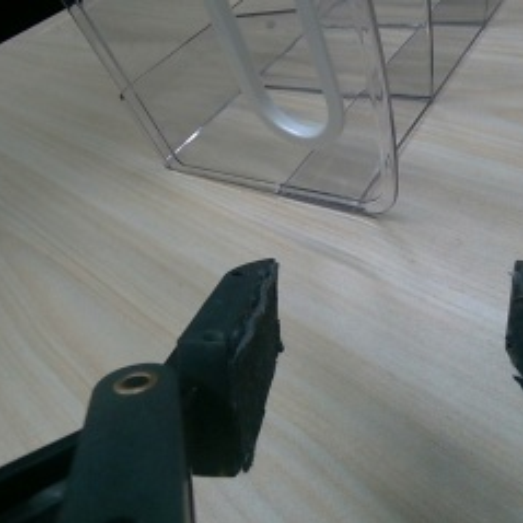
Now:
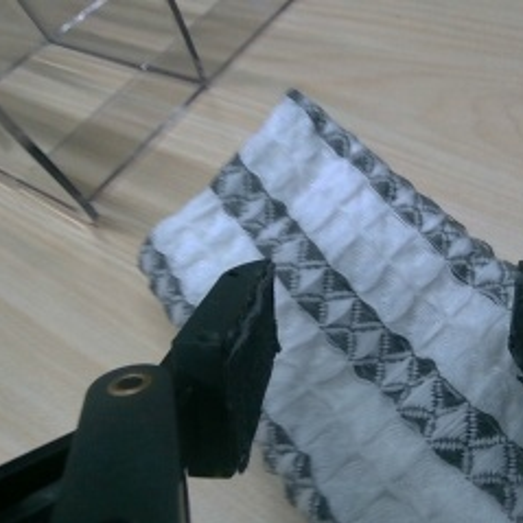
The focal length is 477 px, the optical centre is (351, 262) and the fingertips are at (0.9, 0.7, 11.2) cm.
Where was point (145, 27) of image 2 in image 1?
[338, 69]
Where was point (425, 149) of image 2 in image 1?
out of view
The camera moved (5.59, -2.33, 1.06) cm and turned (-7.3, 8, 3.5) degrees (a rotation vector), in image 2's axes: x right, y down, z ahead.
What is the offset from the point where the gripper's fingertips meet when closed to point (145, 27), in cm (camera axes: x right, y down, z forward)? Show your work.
In image 1: (338, 69)
Lens distortion: small
With the camera's turn undone = (338, 69) rotated by (7.3, -8, -3.5) degrees = (253, -7)
Disparity in x = 253 − 145 = 108 px
Pixels from centre = 253 − 351 = -98 px
Depth = (focal length × move right − pixels from centre × move ahead) / disparity = (477 × 5.59 − (-98) × 1.06) / 108 = (2666.43 − (-103.88)) / 108 = 2770.31 / 108 = 25.7 cm
Right of the camera ≈ -11.2 cm
Down from the camera ≈ -12.7 cm
From the fingertips = (right, down, depth) − fingertips = (-11.2, -12.7, 25.7) − (0.9, 0.7, 11.2) = (-12.1, -13.4, 14.5) cm
Between the fingers? no
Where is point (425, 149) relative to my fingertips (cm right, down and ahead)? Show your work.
In image 1: out of view, so can't triangulate
Estimated depth ≈ 17.5 cm
Right of the camera = (x − centre x) × depth / focal length = (425 − 351) × 17.5 / 477 = 2.7 cm
Down from the camera = (y − centre y) × depth / focal length = (149 − 262) × 17.5 / 477 = -4.1 cm
From the fingertips = (right, down, depth) − fingertips = (2.7, -4.1, 17.5) − (0.9, 0.7, 11.2) = (1.8, -4.8, 6.3) cm
Between the fingers? no
